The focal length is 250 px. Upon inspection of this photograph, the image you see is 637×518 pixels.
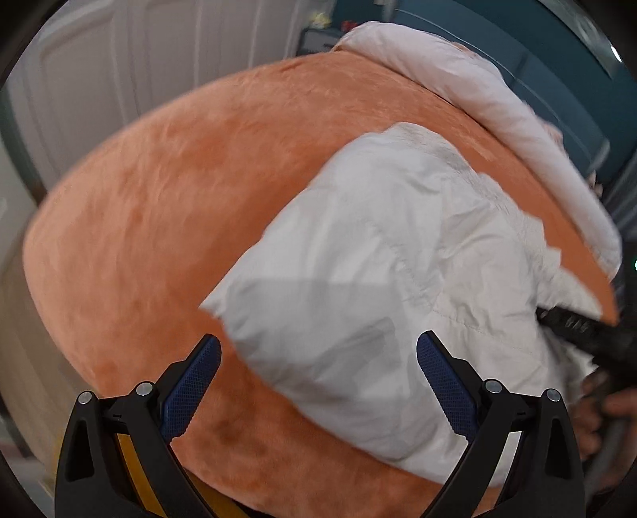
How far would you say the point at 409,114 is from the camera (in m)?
0.443

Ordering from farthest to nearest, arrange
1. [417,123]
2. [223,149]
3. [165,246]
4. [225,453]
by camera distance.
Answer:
[417,123] > [223,149] > [165,246] > [225,453]

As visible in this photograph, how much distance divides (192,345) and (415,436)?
163mm

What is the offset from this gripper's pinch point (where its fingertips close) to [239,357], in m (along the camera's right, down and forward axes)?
(-0.055, 0.028, 0.026)

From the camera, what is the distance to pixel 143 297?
0.153 m

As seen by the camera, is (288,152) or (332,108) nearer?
(288,152)

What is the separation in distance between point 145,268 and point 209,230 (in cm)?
6.5

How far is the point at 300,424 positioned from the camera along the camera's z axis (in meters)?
0.145

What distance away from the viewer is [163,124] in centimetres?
24.8

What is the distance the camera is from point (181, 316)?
0.157 meters

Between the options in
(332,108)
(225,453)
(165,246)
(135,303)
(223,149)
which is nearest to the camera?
(225,453)

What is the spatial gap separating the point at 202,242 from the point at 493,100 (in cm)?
96.9

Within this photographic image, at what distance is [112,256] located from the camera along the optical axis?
157mm

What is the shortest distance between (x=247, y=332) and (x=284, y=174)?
0.593ft

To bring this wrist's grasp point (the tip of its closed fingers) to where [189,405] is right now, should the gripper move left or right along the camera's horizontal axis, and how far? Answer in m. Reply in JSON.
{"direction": "left", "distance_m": 0.048}

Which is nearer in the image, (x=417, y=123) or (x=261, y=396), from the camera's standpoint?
(x=261, y=396)

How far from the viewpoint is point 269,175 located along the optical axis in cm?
24.1

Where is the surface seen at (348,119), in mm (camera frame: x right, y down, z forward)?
(47, -239, 346)

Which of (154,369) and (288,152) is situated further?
(288,152)

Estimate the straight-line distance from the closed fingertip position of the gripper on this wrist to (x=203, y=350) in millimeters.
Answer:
62

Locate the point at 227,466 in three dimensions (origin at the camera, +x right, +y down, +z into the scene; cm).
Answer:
(-6.2, 13.4, 11.7)

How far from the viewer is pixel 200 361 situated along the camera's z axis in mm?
88

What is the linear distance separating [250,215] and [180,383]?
0.552ft

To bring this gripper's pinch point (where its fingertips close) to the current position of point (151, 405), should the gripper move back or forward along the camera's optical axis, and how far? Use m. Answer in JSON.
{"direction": "back", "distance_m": 0.075}

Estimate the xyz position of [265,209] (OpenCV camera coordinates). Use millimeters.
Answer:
(-49, -53, 220)

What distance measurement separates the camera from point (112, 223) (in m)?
0.171

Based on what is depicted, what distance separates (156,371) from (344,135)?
0.354m
